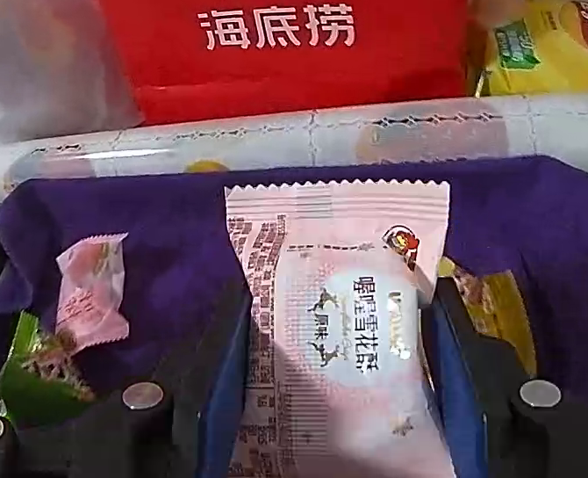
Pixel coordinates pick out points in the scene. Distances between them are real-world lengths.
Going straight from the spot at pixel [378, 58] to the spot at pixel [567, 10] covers 16.3 cm.
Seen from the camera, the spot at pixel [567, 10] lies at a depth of 33.0 cm.
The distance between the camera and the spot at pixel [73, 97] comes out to 36.0 cm.
